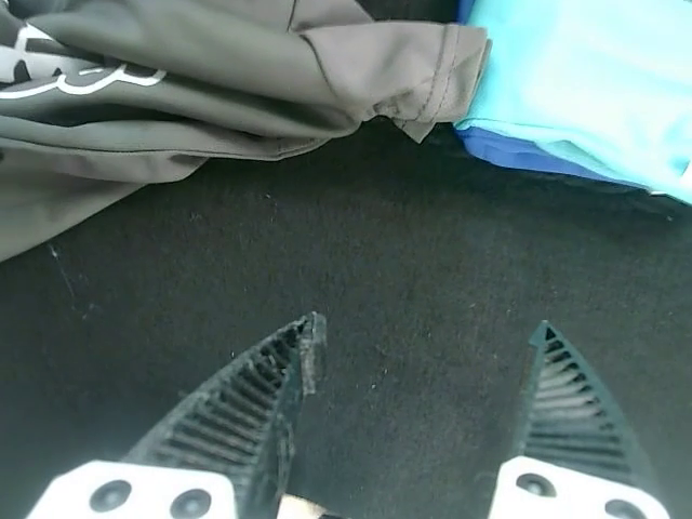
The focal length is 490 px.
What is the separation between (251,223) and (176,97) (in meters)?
0.077

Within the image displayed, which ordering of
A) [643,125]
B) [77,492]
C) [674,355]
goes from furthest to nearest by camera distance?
[674,355] > [643,125] > [77,492]

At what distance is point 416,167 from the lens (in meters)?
0.261

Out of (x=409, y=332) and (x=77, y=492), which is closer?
(x=77, y=492)

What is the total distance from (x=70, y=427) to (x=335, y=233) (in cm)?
17.3

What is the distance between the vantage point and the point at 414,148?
26.0 centimetres

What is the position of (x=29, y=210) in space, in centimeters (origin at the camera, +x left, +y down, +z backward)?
(14.9, -2.0, -23.7)

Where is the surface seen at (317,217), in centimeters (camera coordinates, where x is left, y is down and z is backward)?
(1.2, -1.8, -25.9)

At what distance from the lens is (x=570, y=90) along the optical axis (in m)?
0.211

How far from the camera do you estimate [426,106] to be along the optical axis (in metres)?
0.201

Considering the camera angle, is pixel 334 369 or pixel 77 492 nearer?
pixel 77 492

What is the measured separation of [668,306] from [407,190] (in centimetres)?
15.9

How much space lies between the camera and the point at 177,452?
0.282ft

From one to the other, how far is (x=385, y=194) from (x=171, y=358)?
0.143m

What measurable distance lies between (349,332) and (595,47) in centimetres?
17.6

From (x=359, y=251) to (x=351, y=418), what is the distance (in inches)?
3.58

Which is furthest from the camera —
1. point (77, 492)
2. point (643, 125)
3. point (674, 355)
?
point (674, 355)

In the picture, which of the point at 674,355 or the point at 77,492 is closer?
the point at 77,492

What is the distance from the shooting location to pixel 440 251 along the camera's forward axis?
0.865ft

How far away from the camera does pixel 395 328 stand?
0.265m

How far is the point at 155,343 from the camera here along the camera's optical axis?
25.9 cm

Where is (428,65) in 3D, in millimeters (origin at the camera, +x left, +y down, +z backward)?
(-34, -73, -191)

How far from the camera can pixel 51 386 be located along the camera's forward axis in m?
0.259
